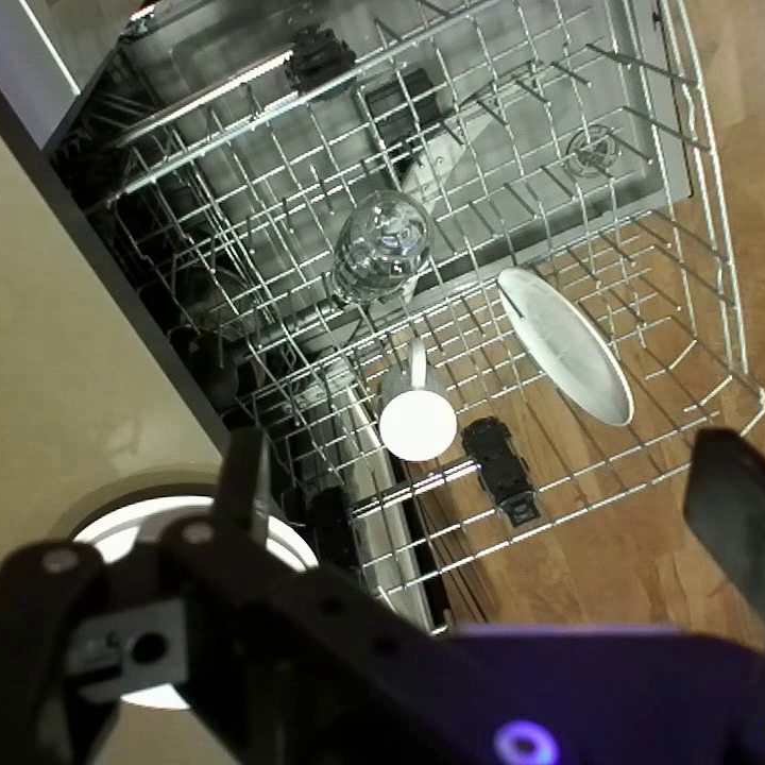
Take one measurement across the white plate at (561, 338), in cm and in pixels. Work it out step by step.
True size ≈ 19.8 cm
Edge pixels: (502, 271), (631, 419)
Size in the image = sqrt((631 - 502)^2 + (419 - 271)^2) = 196 px
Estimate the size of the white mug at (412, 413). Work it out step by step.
True size ≈ 10.6 cm
Edge pixels: (393, 370), (433, 458)
Size in the image = sqrt((433 - 393)^2 + (458 - 370)^2) = 97 px
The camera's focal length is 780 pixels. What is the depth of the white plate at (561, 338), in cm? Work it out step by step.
Distance from the camera = focal length * true size / size in the image = 780 * 19.8 / 196 = 78.8 cm
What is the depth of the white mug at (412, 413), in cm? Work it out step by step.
Distance from the camera = focal length * true size / size in the image = 780 * 10.6 / 97 = 85.2 cm
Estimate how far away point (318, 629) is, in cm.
8.7
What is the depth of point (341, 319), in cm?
86.4
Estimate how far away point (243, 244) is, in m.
0.789
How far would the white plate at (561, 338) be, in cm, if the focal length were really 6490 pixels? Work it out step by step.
Distance from the camera = focal length * true size / size in the image = 6490 * 19.8 / 196 = 655.6 cm
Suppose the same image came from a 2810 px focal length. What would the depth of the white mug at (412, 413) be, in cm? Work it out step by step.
Distance from the camera = focal length * true size / size in the image = 2810 * 10.6 / 97 = 307.1 cm
